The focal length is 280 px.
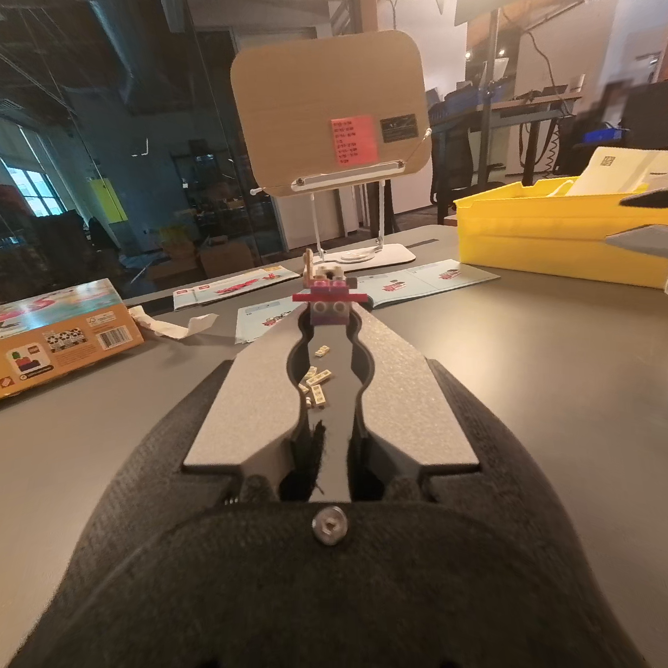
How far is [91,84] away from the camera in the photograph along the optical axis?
3.636 meters

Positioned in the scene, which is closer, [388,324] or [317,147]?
[388,324]

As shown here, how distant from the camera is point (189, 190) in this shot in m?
4.140

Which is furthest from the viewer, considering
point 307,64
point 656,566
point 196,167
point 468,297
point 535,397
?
point 196,167

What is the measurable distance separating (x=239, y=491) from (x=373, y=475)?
13.5 centimetres

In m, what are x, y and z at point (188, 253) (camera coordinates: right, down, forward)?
(-1.497, -0.829, 2.906)

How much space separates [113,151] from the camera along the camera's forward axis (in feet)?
12.747

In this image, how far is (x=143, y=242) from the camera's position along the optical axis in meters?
4.256

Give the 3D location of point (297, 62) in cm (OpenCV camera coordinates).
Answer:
(-6.2, -46.6, 48.5)

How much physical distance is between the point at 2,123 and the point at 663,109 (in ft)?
22.892

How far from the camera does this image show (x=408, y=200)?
4.858 metres

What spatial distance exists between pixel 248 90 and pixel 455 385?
613mm

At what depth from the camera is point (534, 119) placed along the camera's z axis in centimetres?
215.3

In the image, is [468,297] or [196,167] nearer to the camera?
[468,297]

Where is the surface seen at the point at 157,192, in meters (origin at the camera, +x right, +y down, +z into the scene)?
(-2.567, -2.062, 4.116)

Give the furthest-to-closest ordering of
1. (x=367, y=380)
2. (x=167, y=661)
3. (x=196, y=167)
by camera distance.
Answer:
1. (x=196, y=167)
2. (x=367, y=380)
3. (x=167, y=661)

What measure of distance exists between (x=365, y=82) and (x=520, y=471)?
655 mm

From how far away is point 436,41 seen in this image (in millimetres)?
4291

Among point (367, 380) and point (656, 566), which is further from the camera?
point (656, 566)

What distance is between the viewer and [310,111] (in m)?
0.501

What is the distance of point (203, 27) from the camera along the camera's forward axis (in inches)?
111.92

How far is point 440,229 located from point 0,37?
5338mm

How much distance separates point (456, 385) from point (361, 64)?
645mm
